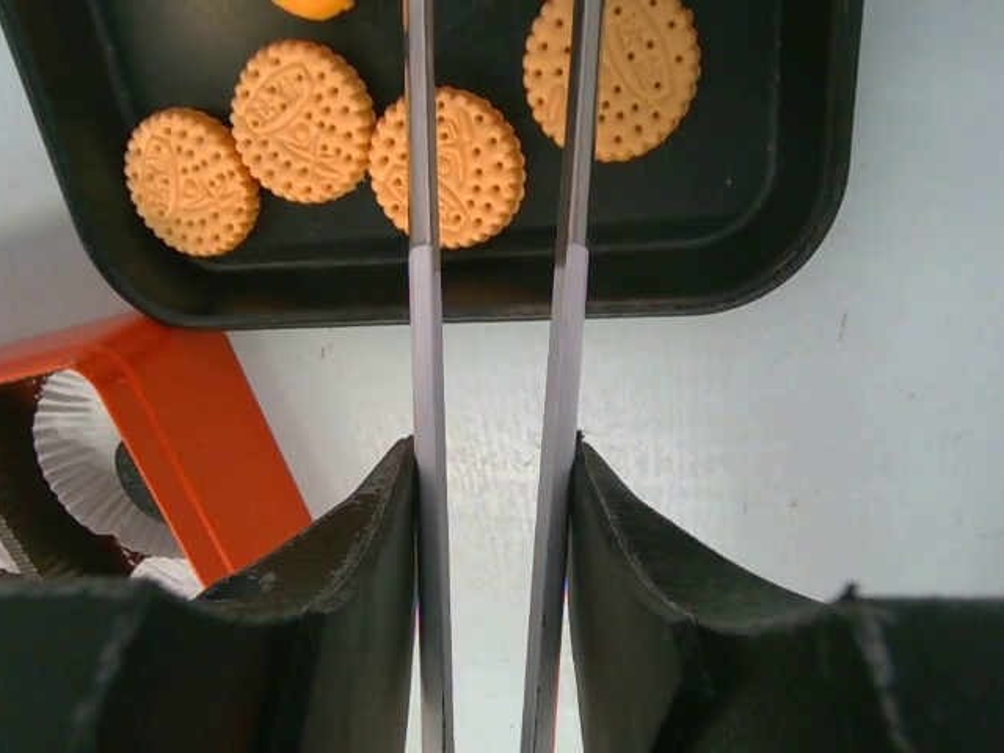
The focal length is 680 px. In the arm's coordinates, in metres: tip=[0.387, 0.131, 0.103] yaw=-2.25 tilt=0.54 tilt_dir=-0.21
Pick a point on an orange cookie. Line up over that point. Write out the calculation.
Orange cookie: pixel (190, 181)
Where the gripper would land: (564, 323)
Gap right in the picture: about -0.125 m
Gap up in the picture: about 0.044 m
Picture right, in the arm's axes = (cos(yaw), sin(yaw)) = (cos(-2.25), sin(-2.25)) = (-0.628, -0.778)
Picture up, in the arm's axes = (-sin(yaw), cos(yaw)) = (0.778, -0.628)
Move = gap right * picture right + gap up * picture up = -0.125 * (-0.628, -0.778) + 0.044 * (0.778, -0.628) = (0.113, 0.070) m
New position = tip + move = (0.387, 0.131) + (0.113, 0.070) = (0.500, 0.201) m
Length of the move = sqrt(0.113^2 + 0.070^2) = 0.133 m
Already lined up (within 0.02 m)? 0.133 >= 0.02, so no
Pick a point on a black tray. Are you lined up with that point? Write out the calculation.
Black tray: pixel (711, 212)
Where the gripper would land: (564, 323)
Gap right in the picture: about 0.043 m
Gap up in the picture: about 0.040 m
Picture right, in the arm's axes = (cos(yaw), sin(yaw)) = (cos(-2.25), sin(-2.25)) = (-0.628, -0.778)
Picture up, in the arm's axes = (-sin(yaw), cos(yaw)) = (0.778, -0.628)
Move = gap right * picture right + gap up * picture up = 0.043 * (-0.628, -0.778) + 0.040 * (0.778, -0.628) = (0.004, -0.059) m
New position = tip + move = (0.387, 0.131) + (0.004, -0.059) = (0.391, 0.072) m
Length of the move = sqrt(0.004^2 + (-0.059)^2) = 0.059 m
Lined up (within 0.02 m)? 0.059 >= 0.02, so no
